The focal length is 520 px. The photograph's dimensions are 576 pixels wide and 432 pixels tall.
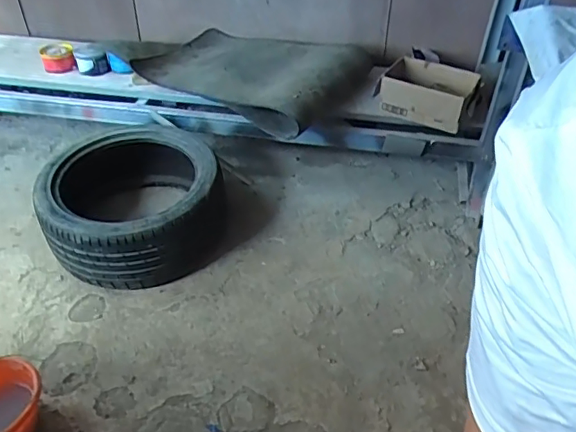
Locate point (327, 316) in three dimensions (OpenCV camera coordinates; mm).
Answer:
(126, 316, 1659)

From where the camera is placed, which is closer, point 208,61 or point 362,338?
point 362,338

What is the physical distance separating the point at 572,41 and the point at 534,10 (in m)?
0.23

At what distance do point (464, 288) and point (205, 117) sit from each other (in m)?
1.09

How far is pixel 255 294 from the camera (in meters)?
1.72

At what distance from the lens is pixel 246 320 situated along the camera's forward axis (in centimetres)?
165.7

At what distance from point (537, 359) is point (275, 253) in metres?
1.61

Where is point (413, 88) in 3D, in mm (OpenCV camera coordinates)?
(424, -429, 1771)

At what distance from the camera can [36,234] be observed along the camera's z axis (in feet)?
6.14

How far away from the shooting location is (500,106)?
5.326ft

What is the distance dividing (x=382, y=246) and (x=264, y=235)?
424 millimetres

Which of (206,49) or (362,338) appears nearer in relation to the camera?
(362,338)

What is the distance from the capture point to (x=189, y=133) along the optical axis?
1951mm

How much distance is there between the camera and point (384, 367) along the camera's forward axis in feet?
5.03

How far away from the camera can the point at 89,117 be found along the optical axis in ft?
6.48

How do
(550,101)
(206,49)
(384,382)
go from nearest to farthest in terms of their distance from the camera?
(550,101) < (384,382) < (206,49)

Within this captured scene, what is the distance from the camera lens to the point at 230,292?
173.1 cm

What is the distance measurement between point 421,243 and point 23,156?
1.63 metres

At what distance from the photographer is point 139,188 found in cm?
206.7

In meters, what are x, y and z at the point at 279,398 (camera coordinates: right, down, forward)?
(-0.024, 0.507, 1.458)

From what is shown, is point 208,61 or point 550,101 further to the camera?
point 208,61

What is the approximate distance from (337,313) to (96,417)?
754 mm

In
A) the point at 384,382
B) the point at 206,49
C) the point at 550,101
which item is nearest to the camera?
the point at 550,101
